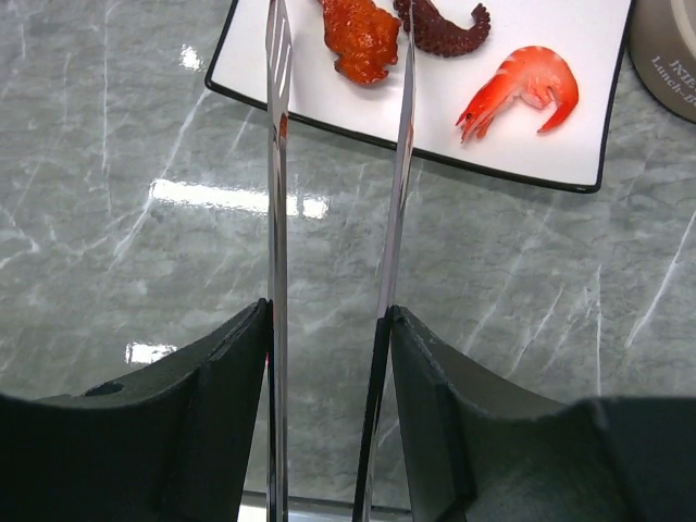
Pixel (668,61) is at a depth of 223 mm.
Looking through the camera, the white plate at (522,143) is about 229 mm away.
The camera is separated from the dark tentacle at (440,28) by 228 mm.
The red shrimp at (522,92) and pixel (662,393) are 188 mm apart.
The distance between the lens and the red shrimp at (522,92) is 228 mm.
The orange chunk at (363,38) lies at roughly 212 mm from the camera.
In this image, the depth of pixel (60,36) is roughly 243 mm.
The picture puts pixel (431,219) at a depth of 243 mm.
